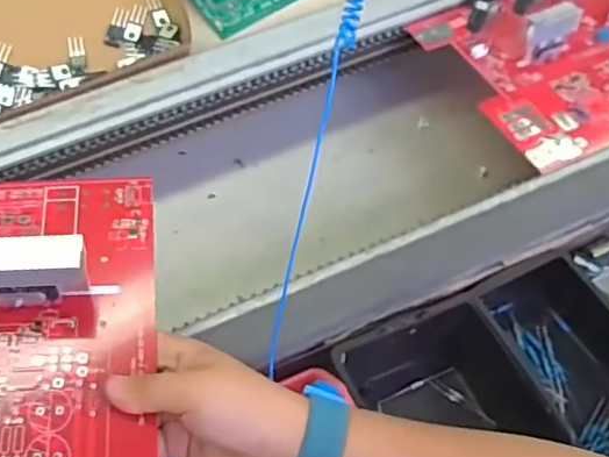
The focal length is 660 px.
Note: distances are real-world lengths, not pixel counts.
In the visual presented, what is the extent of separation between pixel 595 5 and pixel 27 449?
26.93 inches

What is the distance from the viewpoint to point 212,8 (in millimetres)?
675

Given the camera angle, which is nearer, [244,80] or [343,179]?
[244,80]

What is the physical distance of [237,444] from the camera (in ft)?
1.061

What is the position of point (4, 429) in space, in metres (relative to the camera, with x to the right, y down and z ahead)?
(-0.153, 0.104, 0.315)

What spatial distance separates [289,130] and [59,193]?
1.256 ft

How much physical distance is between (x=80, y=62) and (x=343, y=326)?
1.176 ft

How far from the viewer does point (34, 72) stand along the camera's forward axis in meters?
0.594

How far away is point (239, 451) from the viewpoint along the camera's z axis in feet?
1.069

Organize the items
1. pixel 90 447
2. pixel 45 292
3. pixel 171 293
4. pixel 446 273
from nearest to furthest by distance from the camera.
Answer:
pixel 90 447 → pixel 45 292 → pixel 446 273 → pixel 171 293

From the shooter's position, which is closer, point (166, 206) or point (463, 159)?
point (166, 206)

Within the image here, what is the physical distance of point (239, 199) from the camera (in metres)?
0.697

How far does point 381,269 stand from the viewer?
0.525 meters

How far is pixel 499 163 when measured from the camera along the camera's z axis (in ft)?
2.433

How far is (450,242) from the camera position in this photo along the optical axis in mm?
544

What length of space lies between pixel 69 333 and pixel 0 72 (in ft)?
1.145

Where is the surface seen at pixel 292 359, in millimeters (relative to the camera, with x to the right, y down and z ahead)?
(-10, 93, 473)

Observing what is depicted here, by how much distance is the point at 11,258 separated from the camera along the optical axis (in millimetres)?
324

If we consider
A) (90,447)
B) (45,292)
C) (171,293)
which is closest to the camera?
(90,447)

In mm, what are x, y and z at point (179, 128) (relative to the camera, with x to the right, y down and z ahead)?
(-121, -97, 624)

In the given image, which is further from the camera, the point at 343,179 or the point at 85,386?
the point at 343,179

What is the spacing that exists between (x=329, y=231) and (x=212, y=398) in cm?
37.7

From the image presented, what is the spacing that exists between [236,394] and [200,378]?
0.020 metres
